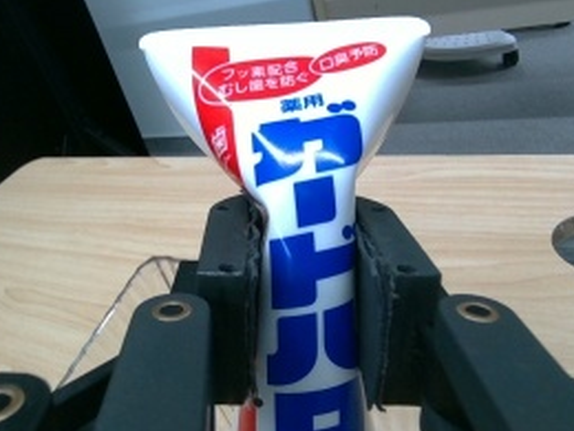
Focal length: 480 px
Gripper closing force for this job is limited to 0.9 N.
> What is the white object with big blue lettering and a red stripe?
A toothpaste tube
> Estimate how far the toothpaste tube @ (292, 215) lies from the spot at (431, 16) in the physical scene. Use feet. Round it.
4 feet
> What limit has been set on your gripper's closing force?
0.9 N
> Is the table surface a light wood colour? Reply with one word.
Yes
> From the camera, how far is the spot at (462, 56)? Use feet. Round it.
5 feet
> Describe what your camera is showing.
My black gripper is squeezing a white tube with blue and red Japanese print above a light wood-look table, with a wire basket partly visible behind the gripper.
